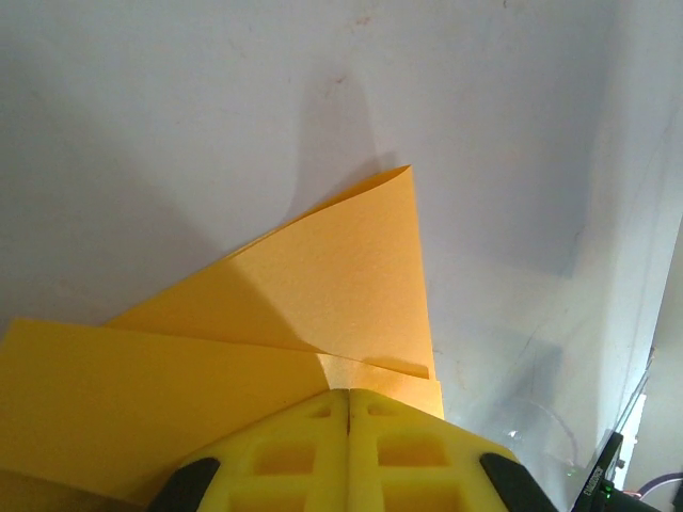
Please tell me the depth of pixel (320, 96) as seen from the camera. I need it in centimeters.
Roughly 7.2 centimeters from the viewpoint.
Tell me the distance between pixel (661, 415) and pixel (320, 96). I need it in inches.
My estimate is 30.5 inches.
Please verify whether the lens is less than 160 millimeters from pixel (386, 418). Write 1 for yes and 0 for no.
1
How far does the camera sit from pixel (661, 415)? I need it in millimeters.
Roughly 620 millimeters from the viewpoint.
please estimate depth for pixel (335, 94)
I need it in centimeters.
Its depth is about 7.4 centimeters.
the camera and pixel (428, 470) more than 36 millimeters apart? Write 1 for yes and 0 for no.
1
